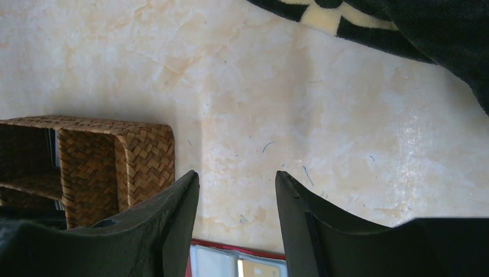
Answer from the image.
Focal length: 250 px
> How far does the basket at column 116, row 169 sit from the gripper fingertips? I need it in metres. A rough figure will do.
0.30 m.
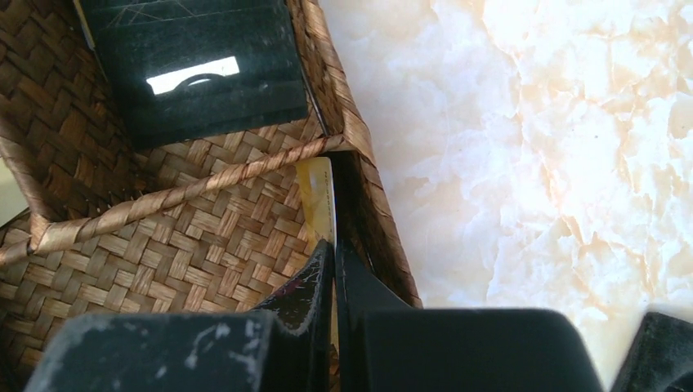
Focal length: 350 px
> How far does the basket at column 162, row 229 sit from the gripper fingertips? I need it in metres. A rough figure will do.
0.09 m.
